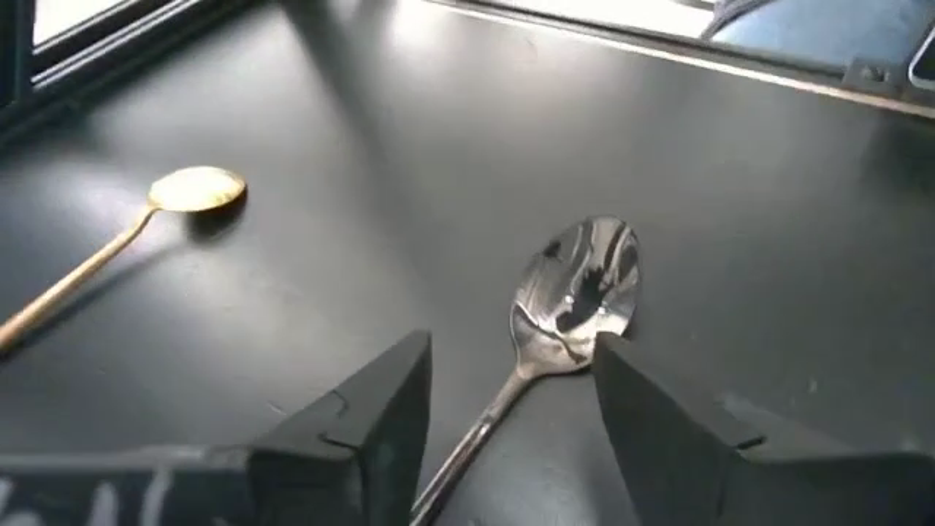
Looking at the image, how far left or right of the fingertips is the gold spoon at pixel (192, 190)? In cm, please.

Roughly 13.8 centimeters left for the gold spoon at pixel (192, 190).

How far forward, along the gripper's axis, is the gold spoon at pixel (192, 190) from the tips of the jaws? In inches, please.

Roughly 4.5 inches ahead of the tips.

